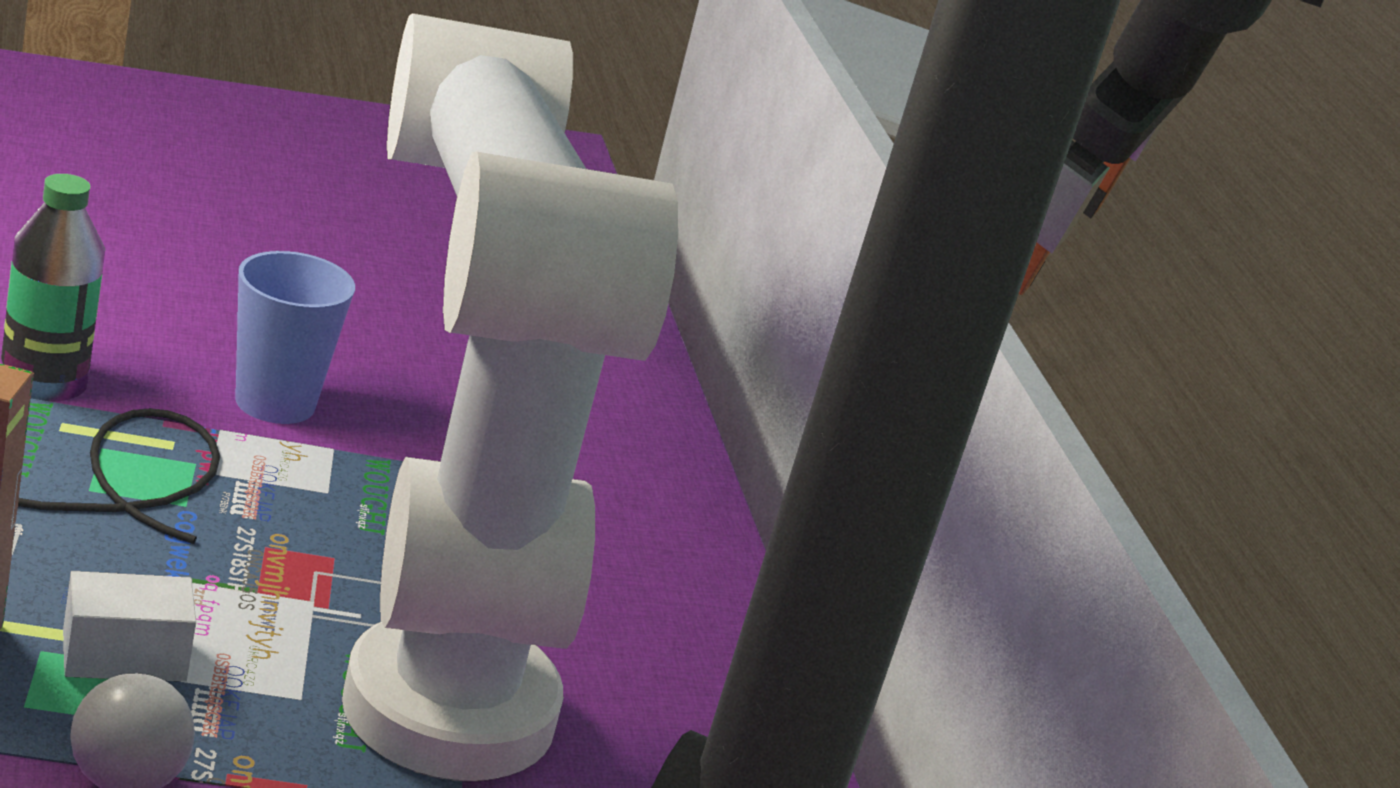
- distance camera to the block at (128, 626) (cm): 136
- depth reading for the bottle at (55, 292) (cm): 159
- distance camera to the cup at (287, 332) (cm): 163
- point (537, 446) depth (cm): 129
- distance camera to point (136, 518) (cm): 153
